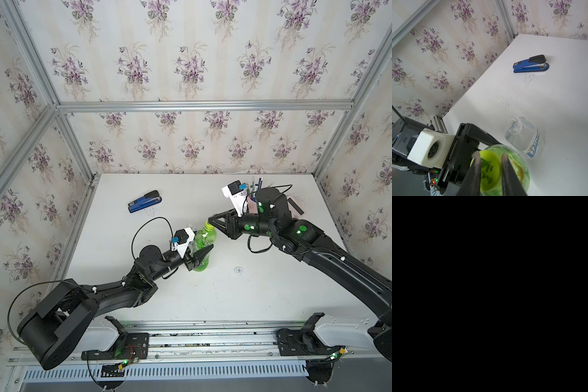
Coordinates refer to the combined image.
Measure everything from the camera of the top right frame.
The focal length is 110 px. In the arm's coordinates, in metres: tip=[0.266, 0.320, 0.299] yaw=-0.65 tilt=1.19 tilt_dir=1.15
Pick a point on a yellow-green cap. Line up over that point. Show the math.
Yellow-green cap: at (489, 171)
Going straight down, the gripper lands at: (491, 160)
Gap right in the picture ≈ -0.002 m
Gap up in the picture ≈ -0.007 m
Picture right, in the arm's axes = (cos(yaw), sin(yaw)) = (cos(-0.65), sin(-0.65)) = (0.796, -0.605)
Picture up, in the arm's axes = (-sin(yaw), cos(yaw)) = (0.605, 0.796)
Move = gap right × picture right + gap up × picture up = -0.002 × (0.796, -0.605) + (-0.007) × (0.605, 0.796) = (-0.006, -0.004) m
Goal = tip + move = (0.266, 0.320) + (-0.006, -0.004) = (0.260, 0.316) m
Length of the move = √((-0.006)² + (-0.004)²) = 0.007 m
Lined up before the move (within 0.02 m)? 0.007 < 0.02, so yes
